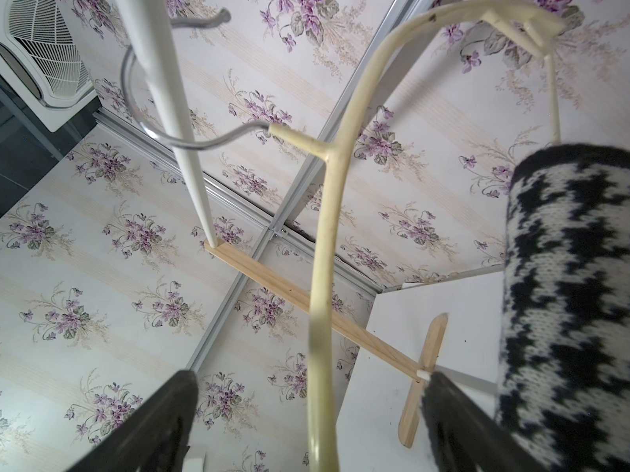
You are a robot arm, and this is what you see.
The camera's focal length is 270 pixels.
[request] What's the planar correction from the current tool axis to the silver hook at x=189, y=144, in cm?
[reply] Aligning the claw with the silver hook at x=189, y=144 in the gripper's frame takes 6.3 cm to the left and 6.4 cm up.
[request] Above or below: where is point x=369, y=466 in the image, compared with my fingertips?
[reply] In the image, point x=369, y=466 is below the fingertips.
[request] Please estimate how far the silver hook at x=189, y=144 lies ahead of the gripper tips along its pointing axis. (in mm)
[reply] Still 86 mm.
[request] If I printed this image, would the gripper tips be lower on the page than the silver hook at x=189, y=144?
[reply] Yes.
